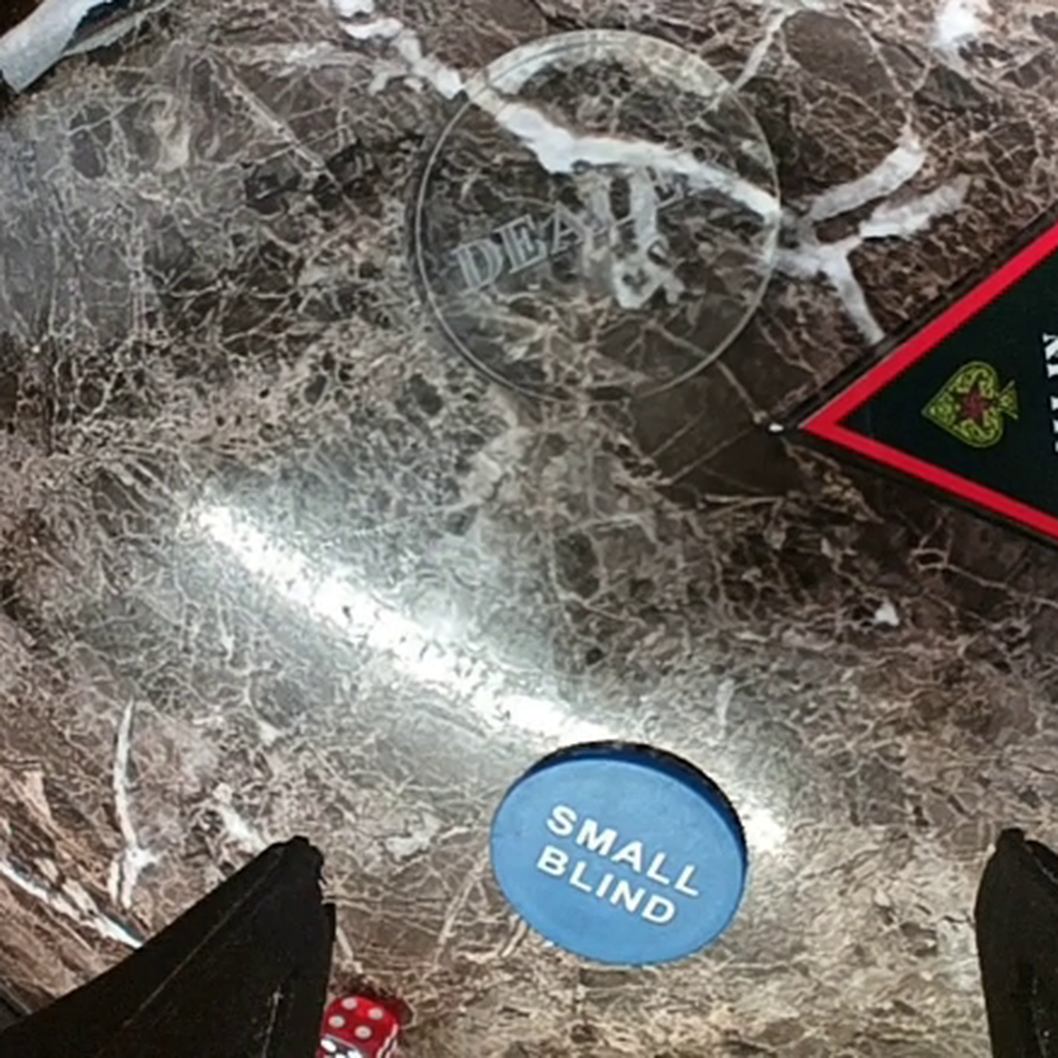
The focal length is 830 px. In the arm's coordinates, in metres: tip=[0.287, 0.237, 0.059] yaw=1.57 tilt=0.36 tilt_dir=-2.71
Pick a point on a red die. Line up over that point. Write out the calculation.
Red die: pixel (361, 1022)
Where the gripper would land: (697, 744)
Error right in the image ≈ -0.076 m
Error up in the image ≈ -0.080 m
Image right, in the arm's axes = (cos(yaw), sin(yaw)) = (cos(1.57), sin(1.57)) = (0.001, 1.000)
Image up, in the arm's axes = (-sin(yaw), cos(yaw)) = (-1.000, 0.001)
Move = error right × image right + error up × image up = -0.076 × (0.001, 1.000) + (-0.080) × (-1.000, 0.001) = (0.080, -0.076) m
New position = tip + move = (0.287, 0.237) + (0.080, -0.076) = (0.367, 0.161) m
Distance to move = √(0.080² + (-0.076)²) = 0.110 m
Lined up to begin with (within 0.02 m)? 0.110 ≥ 0.02, so no
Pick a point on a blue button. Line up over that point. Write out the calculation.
Blue button: pixel (617, 846)
Where the gripper would land: (697, 744)
Error right in the image ≈ -0.014 m
Error up in the image ≈ -0.021 m
Image right, in the arm's axes = (cos(yaw), sin(yaw)) = (cos(1.57), sin(1.57)) = (0.001, 1.000)
Image up, in the arm's axes = (-sin(yaw), cos(yaw)) = (-1.000, 0.001)
Move = error right × image right + error up × image up = -0.014 × (0.001, 1.000) + (-0.021) × (-1.000, 0.001) = (0.021, -0.014) m
New position = tip + move = (0.287, 0.237) + (0.021, -0.014) = (0.308, 0.223) m
Distance to move = √(0.021² + (-0.014)²) = 0.025 m
Lined up to begin with (within 0.02 m)? 0.025 ≥ 0.02, so no
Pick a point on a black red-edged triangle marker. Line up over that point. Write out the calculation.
Black red-edged triangle marker: pixel (1003, 404)
Where the gripper would land: (697, 744)
Error right in the image ≈ 0.046 m
Error up in the image ≈ 0.060 m
Image right, in the arm's axes = (cos(yaw), sin(yaw)) = (cos(1.57), sin(1.57)) = (0.001, 1.000)
Image up, in the arm's axes = (-sin(yaw), cos(yaw)) = (-1.000, 0.001)
Move = error right × image right + error up × image up = 0.046 × (0.001, 1.000) + 0.060 × (-1.000, 0.001) = (-0.060, 0.046) m
New position = tip + move = (0.287, 0.237) + (-0.060, 0.046) = (0.227, 0.283) m
Distance to move = √((-0.060)² + 0.046²) = 0.076 m
Lined up to begin with (within 0.02 m)? 0.076 ≥ 0.02, so no
